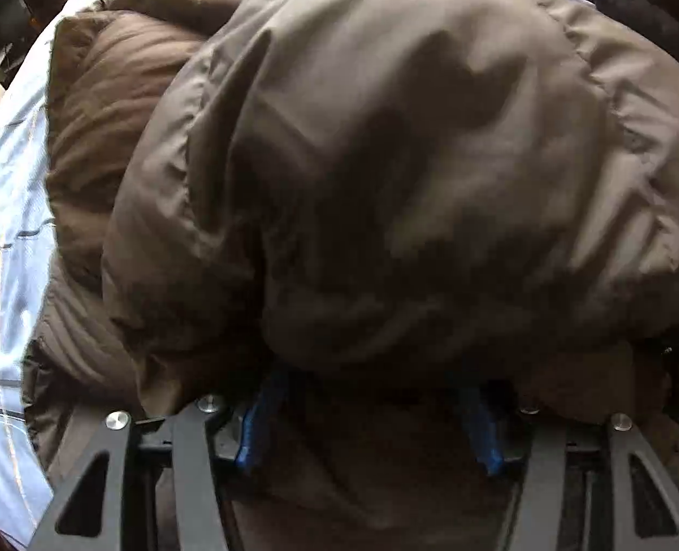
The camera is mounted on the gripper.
Operator: Let me know the depth of the large brown padded jacket located at (411, 171). In cm, please. Answer in a sentence.
Robot: I'd estimate 5 centimetres.
Operator: what depth is the spot at pixel (231, 177) at
In cm, please. Tell me briefly.
Robot: Around 6 centimetres.
Operator: Is the spot at pixel (342, 443) nearer to the point the photo was taken from than the spot at pixel (376, 258)? True or false?
Robot: False.
Operator: Distance of the spot at pixel (267, 209) from the lens? In cm, please. Tell me briefly.
Robot: Maybe 6 centimetres.
Operator: Tell me how far into the scene the spot at pixel (159, 266) sits, measured from the camera. In cm, please. Tell me briefly.
Robot: 7 centimetres from the camera.
Operator: For this image, determine the depth of the spot at pixel (593, 195). In cm, please. Tell me briefly.
Robot: Looks like 5 centimetres.
Operator: Give me the depth of the spot at pixel (384, 218). In cm, please. Answer in a sentence.
Robot: It's roughly 6 centimetres from the lens.
